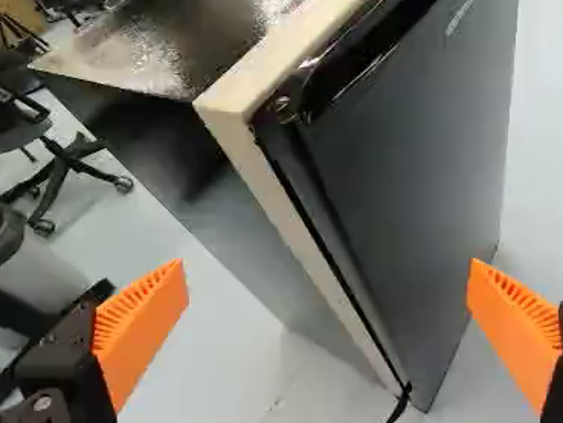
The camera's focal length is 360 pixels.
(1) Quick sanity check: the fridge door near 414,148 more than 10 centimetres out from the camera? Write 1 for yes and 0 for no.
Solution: 1
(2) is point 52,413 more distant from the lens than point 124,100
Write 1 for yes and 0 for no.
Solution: 0
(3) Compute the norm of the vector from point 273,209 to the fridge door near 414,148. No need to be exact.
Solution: 14 centimetres
